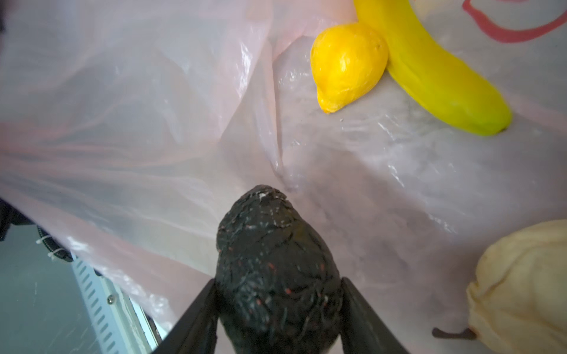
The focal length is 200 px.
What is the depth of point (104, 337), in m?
0.241
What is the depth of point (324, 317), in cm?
6.8
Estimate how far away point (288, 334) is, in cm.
6.4
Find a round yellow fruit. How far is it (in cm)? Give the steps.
Location: (349, 50)
Opposite edges: (312, 73), (387, 58)
Size in pixels = sqrt((387 - 312)**2 + (73 - 58)**2) = 76 px
Real size ~ 5.3 cm
Depth = focal length * real size / size in pixels = 200 * 5.3 / 76 = 13.9 cm
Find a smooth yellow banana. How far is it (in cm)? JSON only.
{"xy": [449, 90], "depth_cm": 13.1}
